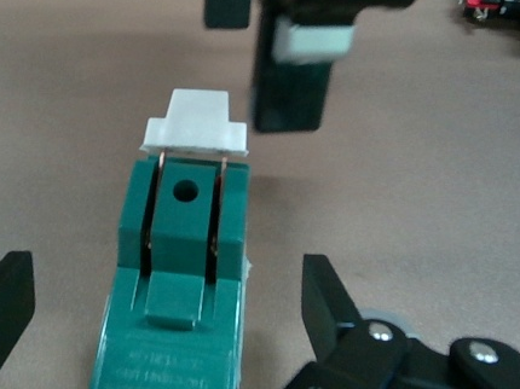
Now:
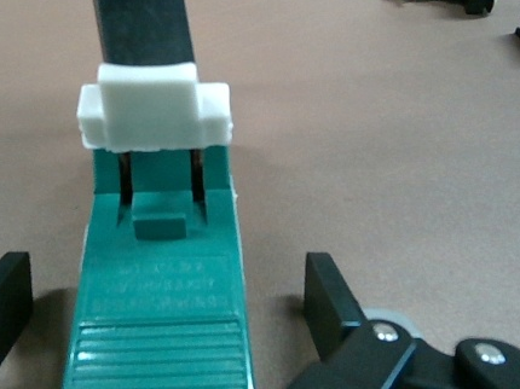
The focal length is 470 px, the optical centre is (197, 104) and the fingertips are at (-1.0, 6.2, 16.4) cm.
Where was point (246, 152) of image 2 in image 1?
[271, 200]
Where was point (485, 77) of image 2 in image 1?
out of view
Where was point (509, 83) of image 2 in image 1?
out of view
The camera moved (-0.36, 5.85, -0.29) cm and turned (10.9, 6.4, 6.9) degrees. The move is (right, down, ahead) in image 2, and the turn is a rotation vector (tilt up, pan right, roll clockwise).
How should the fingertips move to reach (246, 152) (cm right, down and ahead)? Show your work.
Same point in image 1: (271, 200)
Lens distortion: small
Without the rotation = (271, 200) rotated by (-10.9, -6.4, -6.9) degrees = (238, 289)
Parallax in y = 289 − 152 = 137 px
Pixels from centre = 289 − 104 = 185 px
Depth = (focal length × move down − pixels from centre × move ahead) / parallax = (470 × 5.85 − 185 × (-0.29)) / 137 = (2749.5 − (-53.65)) / 137 = 2803.15 / 137 = 20.5 cm
Right of the camera = (x − centre x) × depth / focal length = (246 − 197) × 20.5 / 470 = 2.1 cm
Down from the camera = (y − centre y) × depth / focal length = (152 − 104) × 20.5 / 470 = 2.1 cm
Offset = (right, down, depth) − fingertips = (2.1, 2.1, 20.5) − (-1.0, 6.2, 16.4) = (3.1, -4.1, 4.1) cm
Between the fingers? no
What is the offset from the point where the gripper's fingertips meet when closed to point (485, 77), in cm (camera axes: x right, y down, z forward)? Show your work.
Same point in image 1: out of view, so can't triangulate
Estimated depth ≈ 23.9 cm
Right of the camera ≈ 14.8 cm
Down from the camera ≈ -1.4 cm
Offset = (right, down, depth) − fingertips = (14.8, -1.4, 23.9) − (-1.0, 6.2, 16.4) = (15.8, -7.6, 7.5) cm
Between the fingers? no
